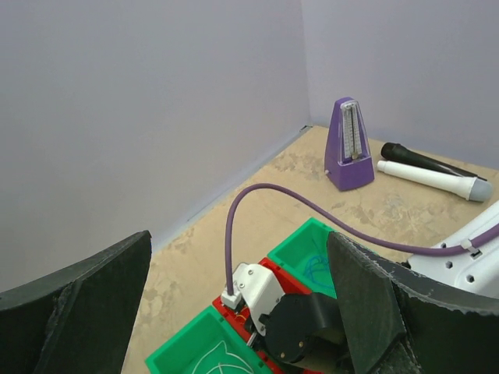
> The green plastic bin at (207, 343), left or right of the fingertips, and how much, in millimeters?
68 mm to the left
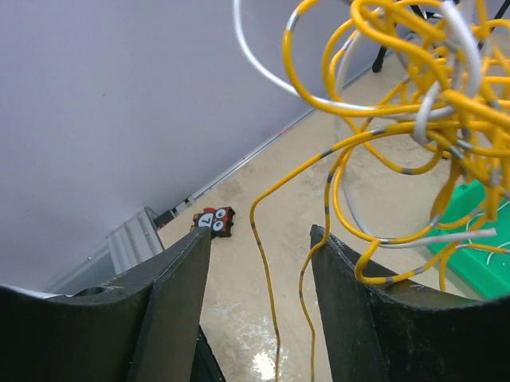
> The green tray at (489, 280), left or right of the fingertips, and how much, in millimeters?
224 mm to the right
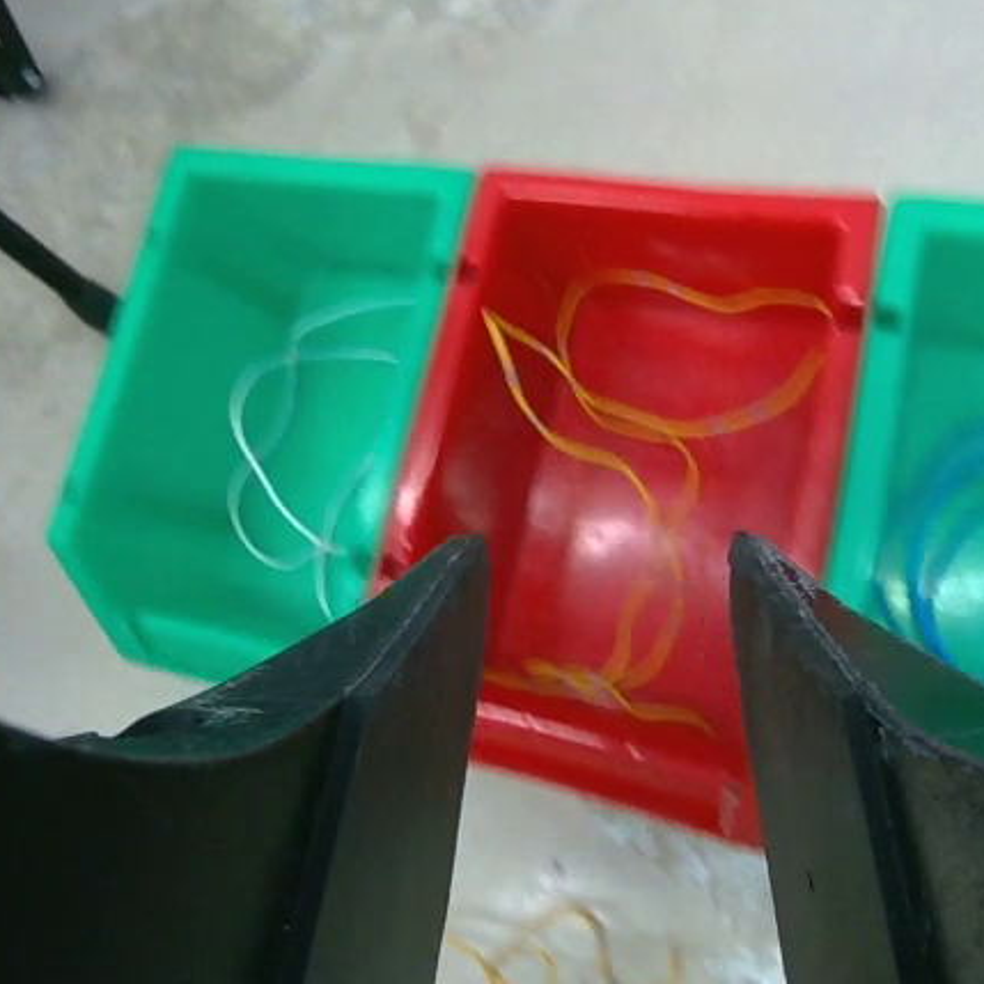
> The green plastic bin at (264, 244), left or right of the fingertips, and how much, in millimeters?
129 mm to the left
